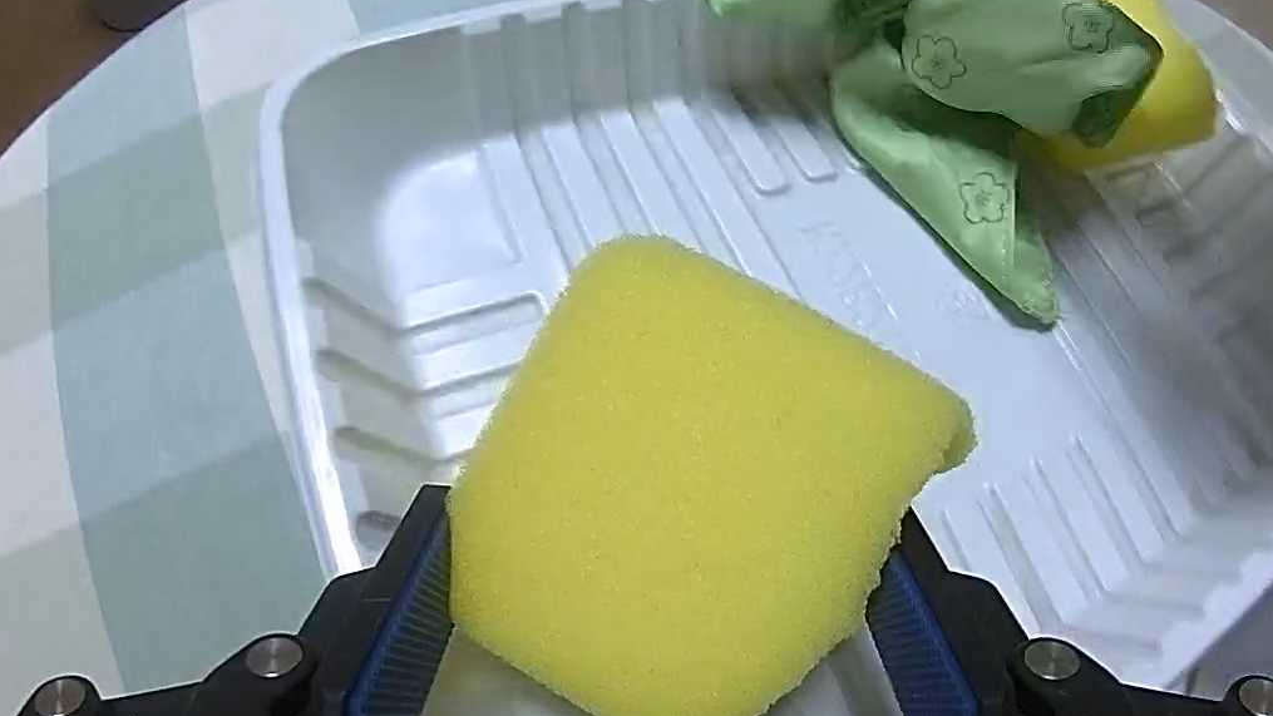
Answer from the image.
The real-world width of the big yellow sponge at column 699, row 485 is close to 0.06 m.
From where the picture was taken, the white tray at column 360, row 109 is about 0.17 m away.
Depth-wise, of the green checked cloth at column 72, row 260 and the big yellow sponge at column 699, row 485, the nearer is the big yellow sponge.
